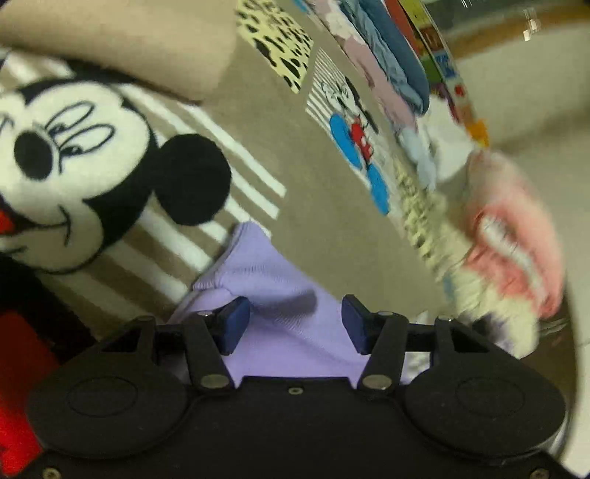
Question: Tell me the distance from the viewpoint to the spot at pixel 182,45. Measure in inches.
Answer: 4.9

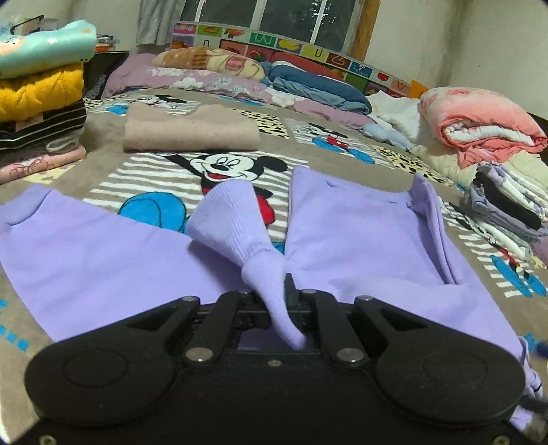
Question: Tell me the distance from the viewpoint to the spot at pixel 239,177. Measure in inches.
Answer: 14.0

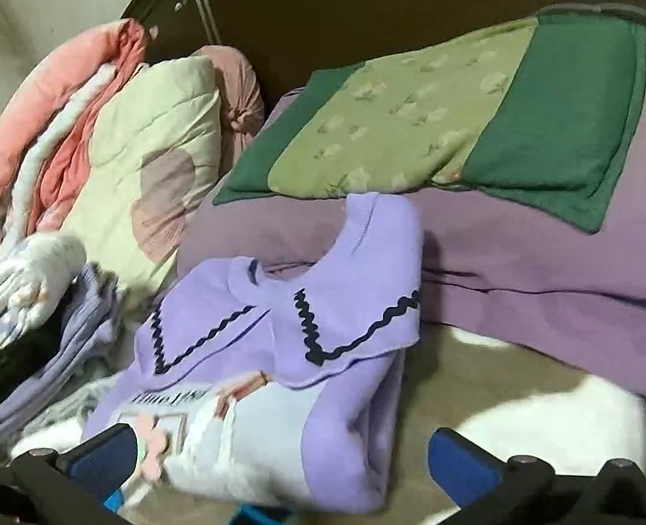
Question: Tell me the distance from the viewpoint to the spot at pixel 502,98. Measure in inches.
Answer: 12.3

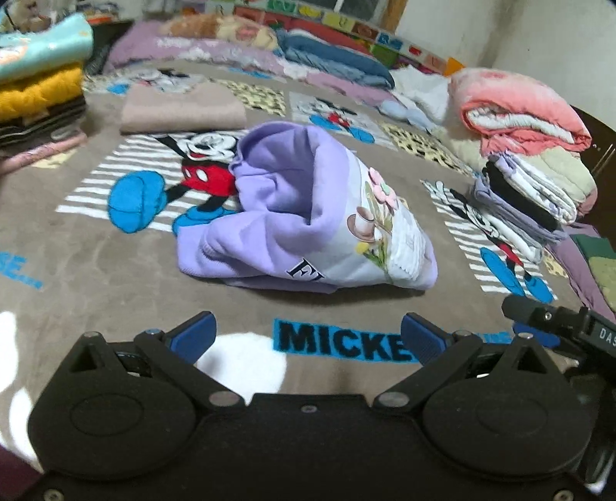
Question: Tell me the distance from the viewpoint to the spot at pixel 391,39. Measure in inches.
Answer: 53.3

